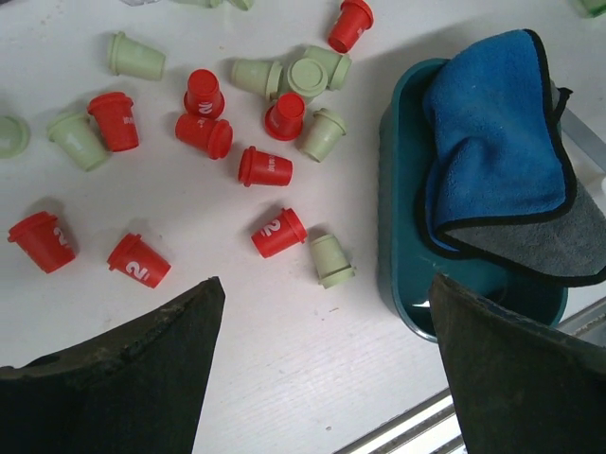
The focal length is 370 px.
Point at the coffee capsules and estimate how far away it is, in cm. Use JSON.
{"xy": [267, 167], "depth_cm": 32.2}
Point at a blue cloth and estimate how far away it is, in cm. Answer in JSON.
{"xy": [492, 113], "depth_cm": 30.8}
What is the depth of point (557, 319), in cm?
31.5
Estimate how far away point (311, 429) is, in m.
0.334
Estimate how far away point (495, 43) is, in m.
0.310
